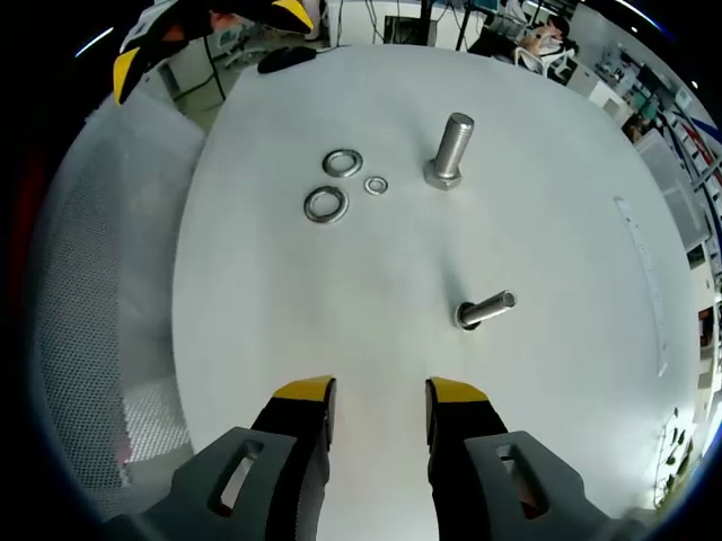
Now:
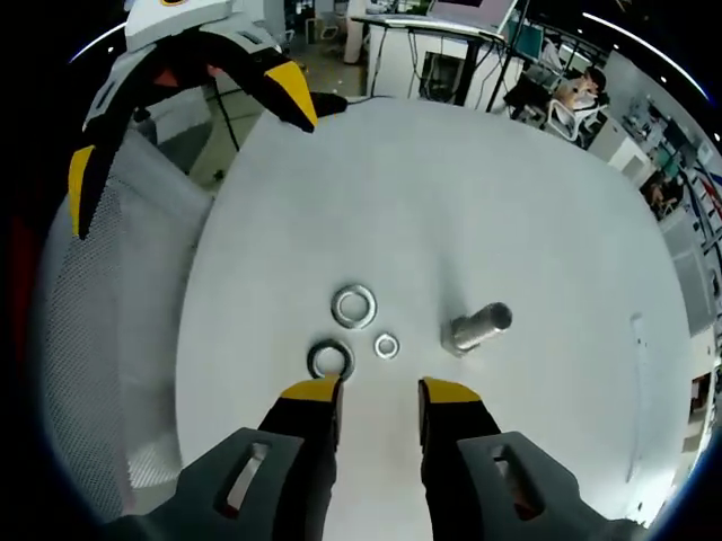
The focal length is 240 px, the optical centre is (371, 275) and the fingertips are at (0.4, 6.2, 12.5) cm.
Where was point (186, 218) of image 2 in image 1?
[183, 148]
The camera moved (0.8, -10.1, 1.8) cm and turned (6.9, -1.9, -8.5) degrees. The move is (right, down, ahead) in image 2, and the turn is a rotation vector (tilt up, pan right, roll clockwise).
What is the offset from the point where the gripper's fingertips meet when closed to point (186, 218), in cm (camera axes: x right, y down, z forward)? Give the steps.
Same point in image 1: (183, 148)
Lens distortion: too large to triangulate
Depth by eye ≈ 21.0 cm
Right of the camera ≈ -21.4 cm
Down from the camera ≈ -6.7 cm
From the fingertips = (right, down, depth) - fingertips = (-21.4, -6.7, 21.0) - (0.4, 6.2, 12.5) = (-21.8, -12.9, 8.5) cm
If I closed now, would that point be between the fingertips? no
